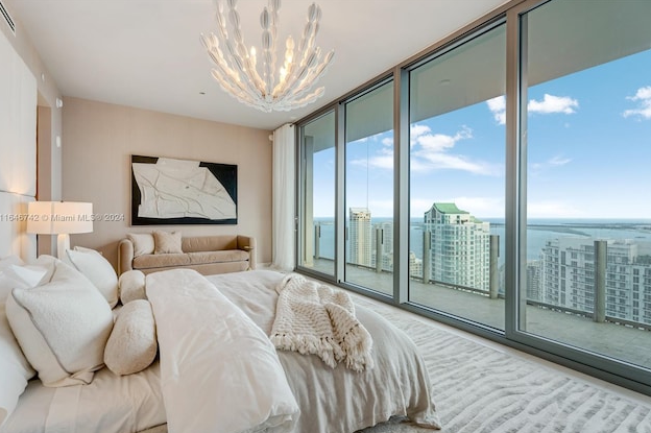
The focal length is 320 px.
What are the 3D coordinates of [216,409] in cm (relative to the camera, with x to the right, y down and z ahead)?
(-33, 58, 94)

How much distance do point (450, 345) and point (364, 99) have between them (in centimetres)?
325

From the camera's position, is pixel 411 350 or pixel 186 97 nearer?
pixel 411 350

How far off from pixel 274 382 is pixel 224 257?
4160mm

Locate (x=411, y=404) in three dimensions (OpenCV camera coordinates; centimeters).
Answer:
(43, 94, 157)

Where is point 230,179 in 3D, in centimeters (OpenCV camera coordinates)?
(-175, -67, 579)

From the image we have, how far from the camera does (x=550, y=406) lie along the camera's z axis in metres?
1.76

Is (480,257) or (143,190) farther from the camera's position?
(143,190)

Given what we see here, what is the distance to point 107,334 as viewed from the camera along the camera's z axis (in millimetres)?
1281

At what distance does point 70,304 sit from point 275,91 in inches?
75.8

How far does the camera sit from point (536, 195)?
2518 millimetres

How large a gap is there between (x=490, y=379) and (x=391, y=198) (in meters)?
2.19

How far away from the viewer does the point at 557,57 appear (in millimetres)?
2448

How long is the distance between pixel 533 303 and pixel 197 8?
365 centimetres

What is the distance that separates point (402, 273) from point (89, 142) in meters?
4.85

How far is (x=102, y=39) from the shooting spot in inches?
121

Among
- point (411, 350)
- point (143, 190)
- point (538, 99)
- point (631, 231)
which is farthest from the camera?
point (143, 190)

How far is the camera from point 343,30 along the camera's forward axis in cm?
293

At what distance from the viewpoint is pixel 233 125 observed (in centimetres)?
591

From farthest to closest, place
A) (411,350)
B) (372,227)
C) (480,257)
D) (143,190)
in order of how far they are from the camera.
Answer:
(143,190) → (372,227) → (480,257) → (411,350)

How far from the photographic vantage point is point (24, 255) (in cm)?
264

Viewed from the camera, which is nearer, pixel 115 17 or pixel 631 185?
pixel 631 185

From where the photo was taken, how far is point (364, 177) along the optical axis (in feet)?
14.2
